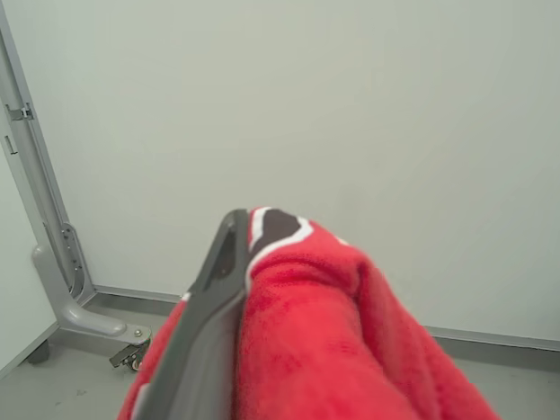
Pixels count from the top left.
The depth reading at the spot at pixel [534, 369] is 771 mm.
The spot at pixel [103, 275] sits 960 mm from the camera.
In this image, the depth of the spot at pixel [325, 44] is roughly 620 mm.
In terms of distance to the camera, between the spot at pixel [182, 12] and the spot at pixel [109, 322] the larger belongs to the spot at pixel [109, 322].
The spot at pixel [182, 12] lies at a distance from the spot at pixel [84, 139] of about 324 mm.
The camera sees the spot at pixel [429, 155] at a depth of 649 mm.
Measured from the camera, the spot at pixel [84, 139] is 811 mm away.
